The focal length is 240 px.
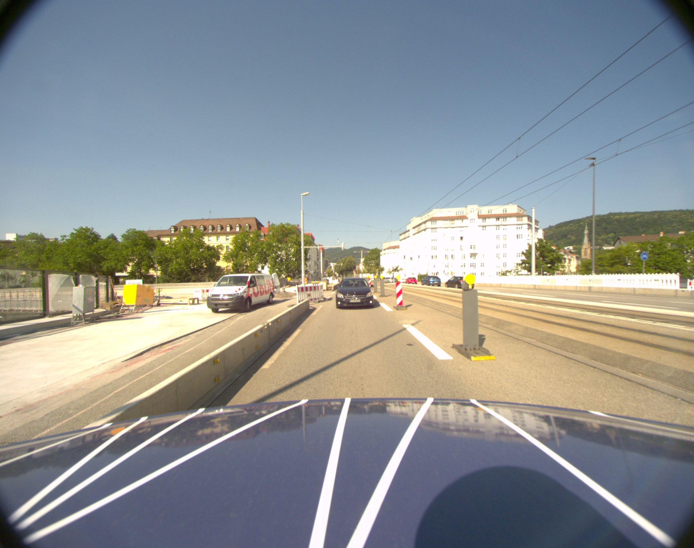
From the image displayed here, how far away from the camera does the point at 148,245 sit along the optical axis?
2744 inches

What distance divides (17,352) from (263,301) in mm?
8839

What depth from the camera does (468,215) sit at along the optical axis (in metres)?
77.1

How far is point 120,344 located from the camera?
689cm

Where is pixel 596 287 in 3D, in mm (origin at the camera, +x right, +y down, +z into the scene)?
(19775, 853, 19412)

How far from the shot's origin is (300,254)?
6087 centimetres

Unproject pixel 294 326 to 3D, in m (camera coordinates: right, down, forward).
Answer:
(-1.81, 1.67, 8.23)

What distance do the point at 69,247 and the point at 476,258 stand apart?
376ft

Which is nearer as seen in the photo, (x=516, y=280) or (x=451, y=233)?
(x=516, y=280)

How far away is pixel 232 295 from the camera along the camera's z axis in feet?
38.1

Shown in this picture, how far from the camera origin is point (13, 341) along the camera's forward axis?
23.2 ft

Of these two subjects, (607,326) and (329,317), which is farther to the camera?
(329,317)

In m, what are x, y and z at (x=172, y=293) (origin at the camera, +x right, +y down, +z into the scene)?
(-25.79, 2.46, 35.67)

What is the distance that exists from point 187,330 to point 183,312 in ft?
19.1

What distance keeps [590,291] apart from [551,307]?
1507 cm

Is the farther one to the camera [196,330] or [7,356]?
[196,330]

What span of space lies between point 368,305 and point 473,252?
7573cm

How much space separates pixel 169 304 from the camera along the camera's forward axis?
20.3 meters

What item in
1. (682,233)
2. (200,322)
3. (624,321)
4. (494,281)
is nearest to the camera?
(624,321)

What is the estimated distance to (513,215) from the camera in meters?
73.7

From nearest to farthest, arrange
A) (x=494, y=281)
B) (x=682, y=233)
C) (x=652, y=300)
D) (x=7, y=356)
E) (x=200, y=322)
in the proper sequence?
(x=7, y=356), (x=200, y=322), (x=652, y=300), (x=494, y=281), (x=682, y=233)

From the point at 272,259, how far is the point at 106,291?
45.2m

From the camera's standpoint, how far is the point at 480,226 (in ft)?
248
